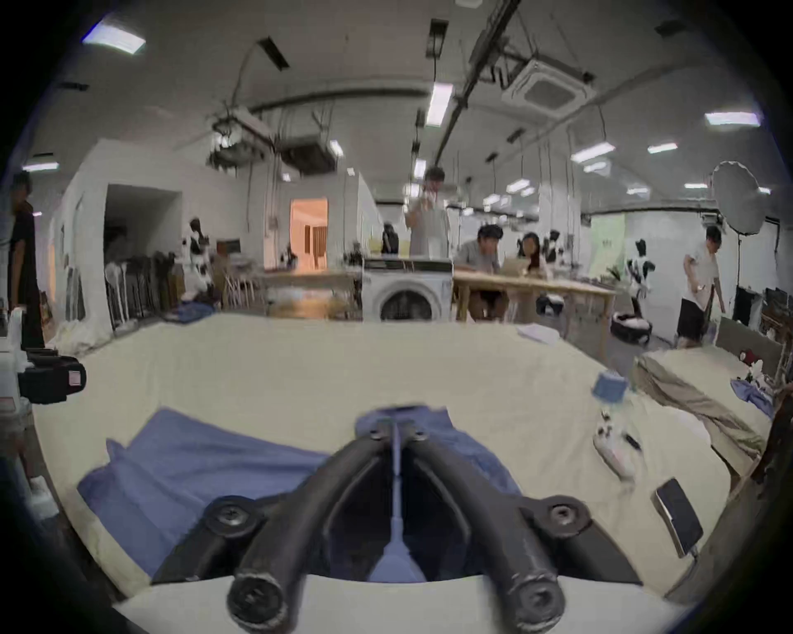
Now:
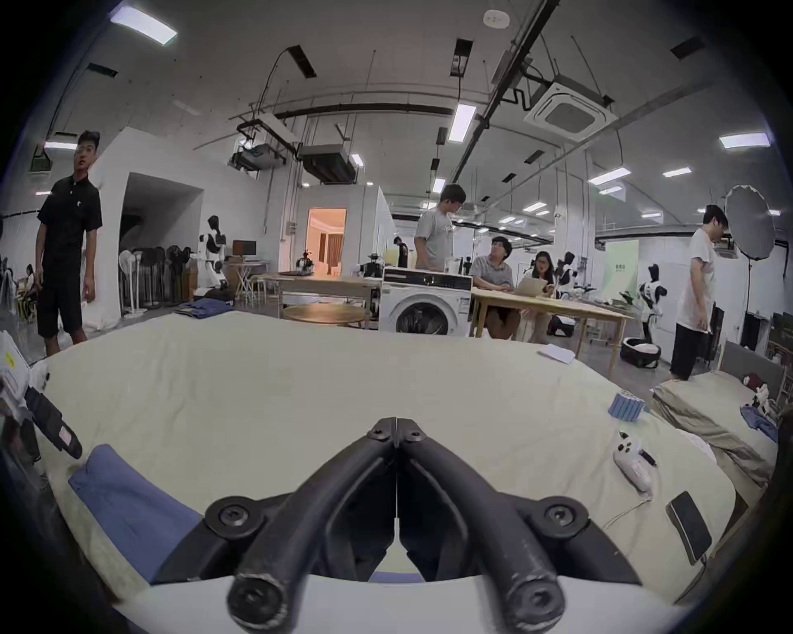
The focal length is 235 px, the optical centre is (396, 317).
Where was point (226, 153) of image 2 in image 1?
[203, 153]
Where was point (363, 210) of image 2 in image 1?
[345, 199]
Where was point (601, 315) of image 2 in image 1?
[589, 293]
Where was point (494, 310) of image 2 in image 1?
[478, 293]
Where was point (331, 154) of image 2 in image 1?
[308, 145]
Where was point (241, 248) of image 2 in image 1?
[226, 248]
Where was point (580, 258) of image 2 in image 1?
[566, 235]
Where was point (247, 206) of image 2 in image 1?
[228, 205]
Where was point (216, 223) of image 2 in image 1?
[197, 226]
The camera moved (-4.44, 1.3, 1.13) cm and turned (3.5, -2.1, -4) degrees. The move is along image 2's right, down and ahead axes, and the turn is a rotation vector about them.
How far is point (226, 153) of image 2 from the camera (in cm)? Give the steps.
Match in image 1: (203, 153)
Lens distortion: too large to triangulate
Estimated depth ≈ 371.7 cm
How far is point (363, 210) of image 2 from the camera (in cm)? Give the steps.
Match in image 1: (345, 199)
Lens distortion: too large to triangulate
Estimated depth ≈ 594.0 cm
